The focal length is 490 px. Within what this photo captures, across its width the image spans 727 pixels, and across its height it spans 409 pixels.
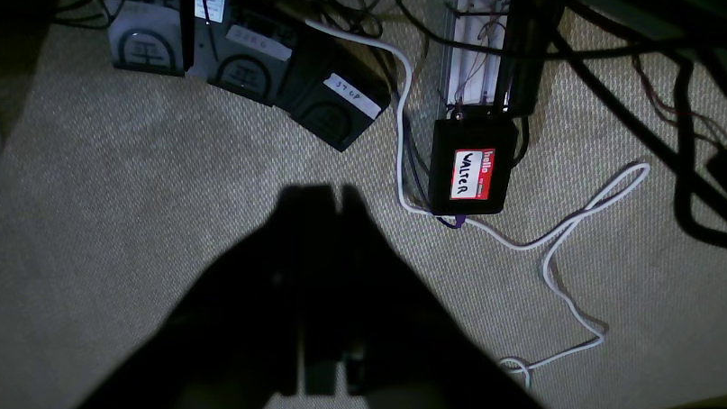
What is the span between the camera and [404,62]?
64.7cm

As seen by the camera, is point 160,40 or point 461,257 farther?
point 461,257

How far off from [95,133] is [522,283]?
0.696 metres

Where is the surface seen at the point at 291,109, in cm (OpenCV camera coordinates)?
(-9.4, -12.0, 63.3)

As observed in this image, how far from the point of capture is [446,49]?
61.9 centimetres

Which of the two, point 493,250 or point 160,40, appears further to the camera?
point 493,250

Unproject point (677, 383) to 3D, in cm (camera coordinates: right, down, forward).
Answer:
(59.8, 34.4, 96.7)

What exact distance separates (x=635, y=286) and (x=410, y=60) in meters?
0.544

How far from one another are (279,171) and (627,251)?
0.561 meters

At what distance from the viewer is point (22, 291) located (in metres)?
0.780

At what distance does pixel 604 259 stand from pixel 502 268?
0.159 meters

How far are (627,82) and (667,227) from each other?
248mm

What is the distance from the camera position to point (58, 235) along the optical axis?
2.381 feet

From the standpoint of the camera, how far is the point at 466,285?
0.836 m

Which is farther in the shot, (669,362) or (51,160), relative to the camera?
(669,362)

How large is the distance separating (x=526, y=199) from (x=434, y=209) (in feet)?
0.537

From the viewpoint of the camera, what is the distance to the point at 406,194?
74.8 centimetres

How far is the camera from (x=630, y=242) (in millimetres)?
804

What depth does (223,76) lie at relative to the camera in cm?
60.5

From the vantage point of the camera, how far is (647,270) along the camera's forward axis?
83.2 cm

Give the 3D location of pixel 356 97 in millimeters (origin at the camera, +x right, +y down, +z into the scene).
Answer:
(-11, -131, 624)
